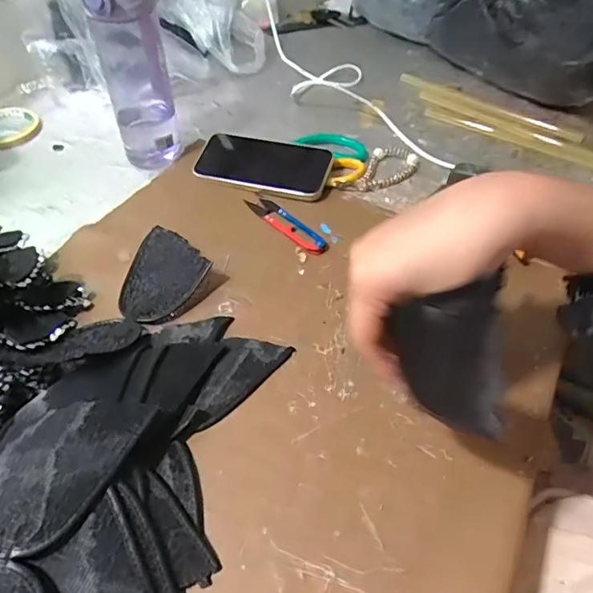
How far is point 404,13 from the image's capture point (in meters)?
0.787

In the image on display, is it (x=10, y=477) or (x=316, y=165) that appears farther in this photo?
(x=316, y=165)

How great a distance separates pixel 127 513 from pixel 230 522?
0.222ft

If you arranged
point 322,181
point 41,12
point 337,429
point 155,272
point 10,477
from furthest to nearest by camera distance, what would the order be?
1. point 41,12
2. point 322,181
3. point 155,272
4. point 337,429
5. point 10,477

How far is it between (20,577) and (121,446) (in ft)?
0.279

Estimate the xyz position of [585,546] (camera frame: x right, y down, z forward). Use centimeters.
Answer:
(24.5, 21.3, 42.1)

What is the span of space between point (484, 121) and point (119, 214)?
19.11 inches

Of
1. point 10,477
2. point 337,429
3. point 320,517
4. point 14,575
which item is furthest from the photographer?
point 337,429

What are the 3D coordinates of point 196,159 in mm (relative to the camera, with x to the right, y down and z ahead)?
(-120, -165, 598)

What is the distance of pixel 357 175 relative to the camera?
1.896ft

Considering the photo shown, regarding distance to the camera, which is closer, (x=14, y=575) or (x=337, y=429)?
(x=14, y=575)

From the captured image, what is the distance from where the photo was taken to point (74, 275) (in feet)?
1.586

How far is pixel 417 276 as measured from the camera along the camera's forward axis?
27.6 cm

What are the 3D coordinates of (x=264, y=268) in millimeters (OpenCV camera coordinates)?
(-32, -28, 494)

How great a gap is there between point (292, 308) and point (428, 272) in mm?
201

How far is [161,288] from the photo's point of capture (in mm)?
468

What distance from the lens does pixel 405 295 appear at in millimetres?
283

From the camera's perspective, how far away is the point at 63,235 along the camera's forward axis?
53.3 centimetres

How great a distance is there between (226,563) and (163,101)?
51.6 cm

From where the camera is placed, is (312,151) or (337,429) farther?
(312,151)

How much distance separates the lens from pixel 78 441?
12.66 inches

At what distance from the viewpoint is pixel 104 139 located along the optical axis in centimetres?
64.3

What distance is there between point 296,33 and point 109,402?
730 millimetres
